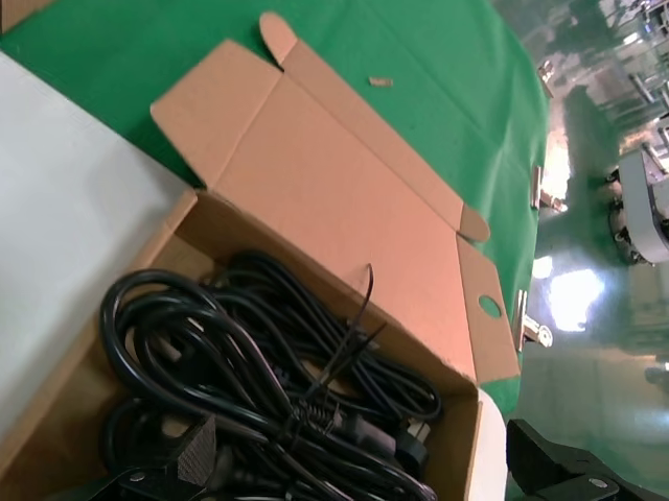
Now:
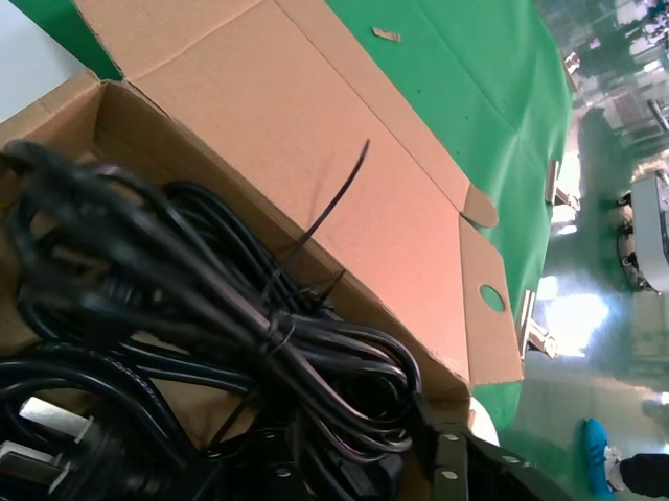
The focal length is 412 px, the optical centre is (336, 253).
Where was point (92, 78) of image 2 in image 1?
[192, 196]
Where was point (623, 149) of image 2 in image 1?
[609, 124]
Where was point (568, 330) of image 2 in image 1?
[567, 308]
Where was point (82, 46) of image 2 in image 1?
[154, 148]
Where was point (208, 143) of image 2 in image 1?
[267, 224]
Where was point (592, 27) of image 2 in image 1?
[568, 6]
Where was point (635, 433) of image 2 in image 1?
[639, 401]
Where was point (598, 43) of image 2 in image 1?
[575, 21]
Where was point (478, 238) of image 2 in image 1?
[473, 253]
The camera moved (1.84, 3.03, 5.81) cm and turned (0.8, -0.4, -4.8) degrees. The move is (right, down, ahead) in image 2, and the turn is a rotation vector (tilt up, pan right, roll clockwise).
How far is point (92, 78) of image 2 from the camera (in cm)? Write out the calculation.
Same point in image 1: (192, 196)
Lens distortion: small
Without the rotation = (192, 196) rotated by (-0.8, 0.4, 4.8) degrees = (201, 190)
Parallax in y = 190 - 78 = 112 px
Pixels from centre = 190 - 253 = -63 px
Depth = (focal length · move down - pixels from centre · move ahead) / parallax = (412 · 3.03 - (-63) · 5.81) / 112 = (1248.36 - (-366.03)) / 112 = 1614.39 / 112 = 14.4 cm
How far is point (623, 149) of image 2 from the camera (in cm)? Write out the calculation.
Same point in image 1: (609, 124)
Lens distortion: small
Without the rotation = (609, 124) rotated by (-0.8, 0.4, 4.8) degrees = (622, 153)
Parallax in y = 153 - 149 = 4 px, too small to triangulate
Depth by eye ≈ 357.2 cm
